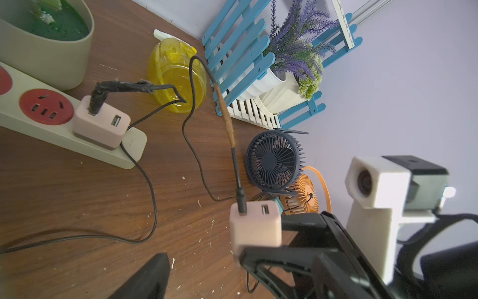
**What lateral correction lines the TCP up with the plant pot at (x=51, y=65)? Round it.**
left: 20 centimetres

**How far in front of the tool tip does the plant pot at (x=51, y=65) sit along the gripper's pointing direction, ignoring sideways offset? Round it.**
14 centimetres

